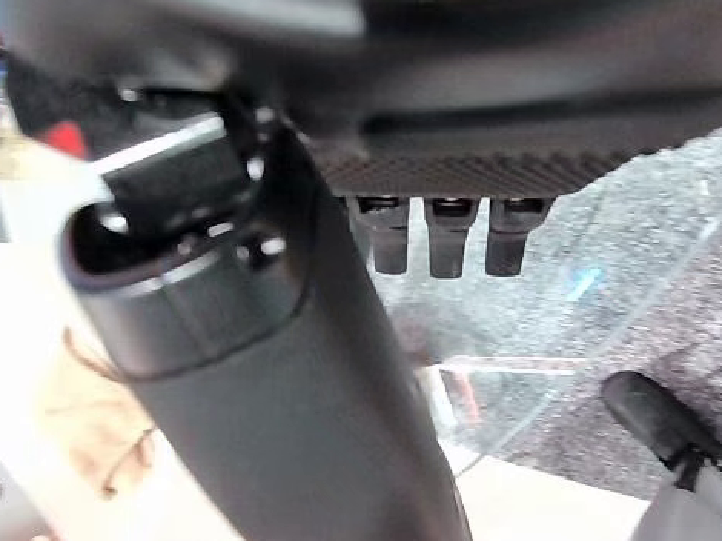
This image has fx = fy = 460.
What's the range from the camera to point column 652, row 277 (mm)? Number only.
550

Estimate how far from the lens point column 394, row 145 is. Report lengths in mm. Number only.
61

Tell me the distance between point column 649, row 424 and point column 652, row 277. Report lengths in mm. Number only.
185

